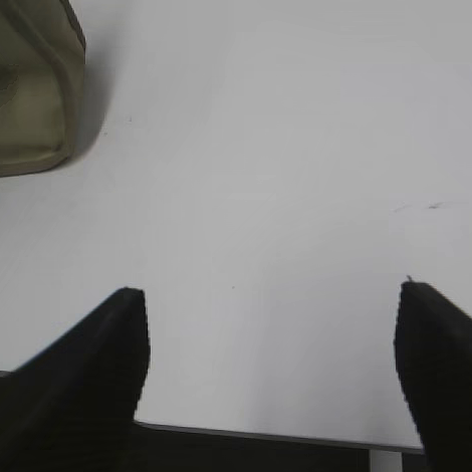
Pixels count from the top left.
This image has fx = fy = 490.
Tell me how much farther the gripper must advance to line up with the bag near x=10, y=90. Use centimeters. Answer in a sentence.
Ignoring sideways offset, the bag near x=10, y=90 is ahead of the fingertips along the tool axis by 26.6cm.
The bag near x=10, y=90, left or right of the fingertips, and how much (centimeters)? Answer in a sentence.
In the left-right direction, the bag near x=10, y=90 is displaced from the claw by 18.2cm left.
